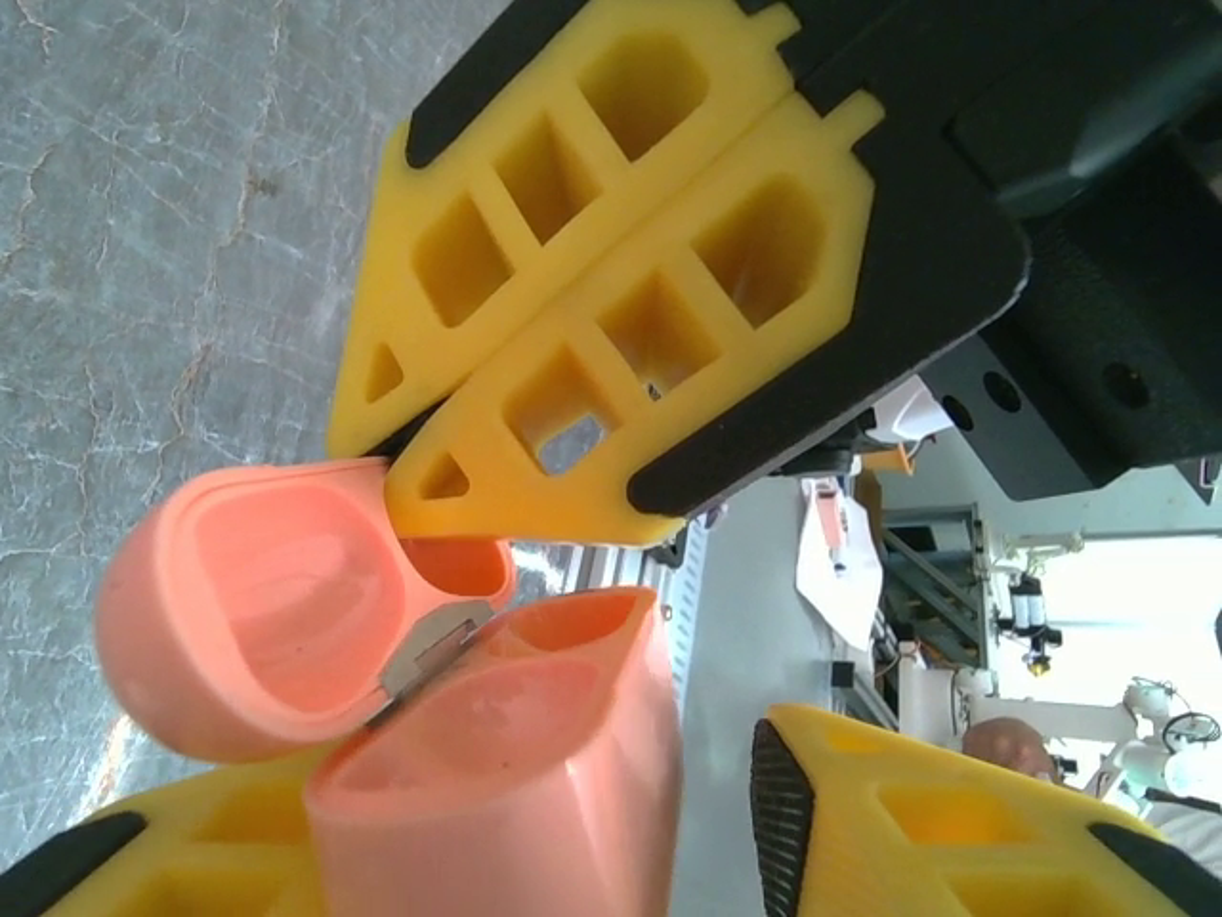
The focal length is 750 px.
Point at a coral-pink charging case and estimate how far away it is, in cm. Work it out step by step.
Position in the image: (260, 597)
Opposite edges: (193, 482), (380, 703)
Size in the image = sqrt((380 - 193)^2 + (703 - 482)^2) = 289 px
True size: about 2.3 cm
Distance from the camera = focal length * true size / size in the image = 750 * 2.3 / 289 = 6.0 cm
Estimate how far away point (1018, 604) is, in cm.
327.7
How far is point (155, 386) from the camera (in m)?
0.222
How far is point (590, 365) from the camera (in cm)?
7.1
